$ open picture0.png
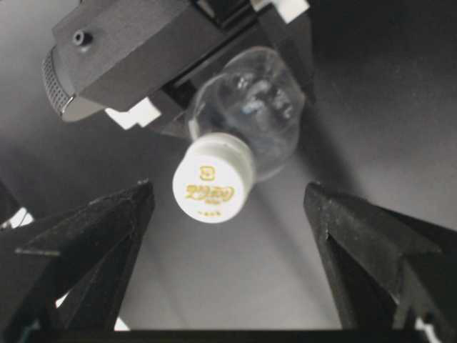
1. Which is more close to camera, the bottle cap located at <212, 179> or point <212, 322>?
The bottle cap located at <212, 179>
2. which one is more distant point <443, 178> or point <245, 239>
Point <245, 239>
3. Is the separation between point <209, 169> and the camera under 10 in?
Yes
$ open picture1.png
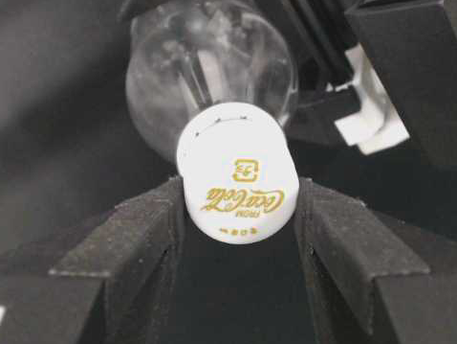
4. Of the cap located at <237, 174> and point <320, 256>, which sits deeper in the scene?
The cap located at <237, 174>
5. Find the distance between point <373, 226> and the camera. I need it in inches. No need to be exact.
4 in
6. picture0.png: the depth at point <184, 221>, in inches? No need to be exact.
17 in
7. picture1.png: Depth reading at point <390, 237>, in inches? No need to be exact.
4 in
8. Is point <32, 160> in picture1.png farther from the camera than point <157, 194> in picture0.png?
No
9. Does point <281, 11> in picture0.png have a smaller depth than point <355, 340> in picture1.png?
No
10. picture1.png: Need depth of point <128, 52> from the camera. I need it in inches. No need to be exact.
13 in
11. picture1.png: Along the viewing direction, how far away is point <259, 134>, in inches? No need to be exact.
6 in
